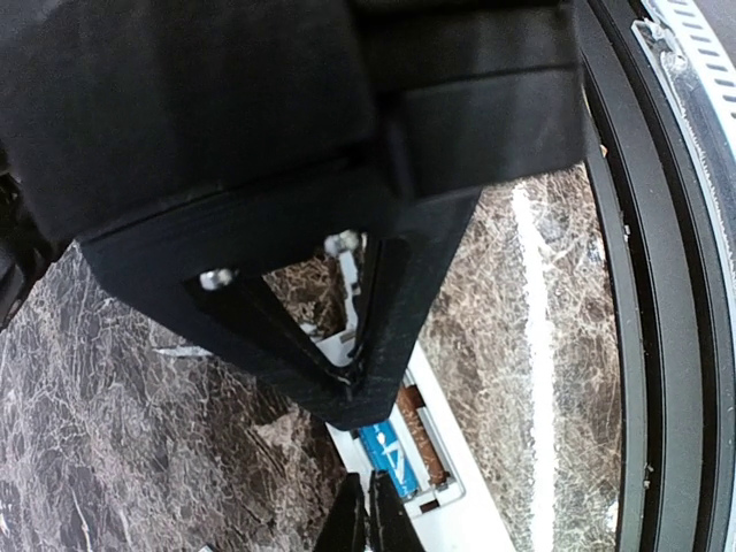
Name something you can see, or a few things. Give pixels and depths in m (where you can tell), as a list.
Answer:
- white slotted cable duct (710, 60)
- blue battery (386, 455): 0.107 m

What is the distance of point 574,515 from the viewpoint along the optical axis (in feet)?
0.35

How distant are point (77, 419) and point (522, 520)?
198 millimetres

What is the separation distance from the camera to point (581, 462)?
113 millimetres

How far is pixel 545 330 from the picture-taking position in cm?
12.6

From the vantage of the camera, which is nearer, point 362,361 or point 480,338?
point 362,361

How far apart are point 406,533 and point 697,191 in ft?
0.56

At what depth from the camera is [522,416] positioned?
12.1cm

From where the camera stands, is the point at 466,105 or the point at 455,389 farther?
the point at 455,389

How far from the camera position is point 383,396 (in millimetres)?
96

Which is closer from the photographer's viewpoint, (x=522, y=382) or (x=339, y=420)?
(x=339, y=420)

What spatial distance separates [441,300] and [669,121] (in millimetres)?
140

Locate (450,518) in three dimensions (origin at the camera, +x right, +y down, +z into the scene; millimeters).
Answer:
(27, 71, 100)

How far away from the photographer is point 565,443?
0.12 metres

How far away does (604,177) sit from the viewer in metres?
0.13

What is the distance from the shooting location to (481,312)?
13.1cm

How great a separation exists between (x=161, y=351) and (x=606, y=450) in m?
0.18

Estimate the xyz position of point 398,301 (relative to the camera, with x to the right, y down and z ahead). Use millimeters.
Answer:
(8, 5, 74)
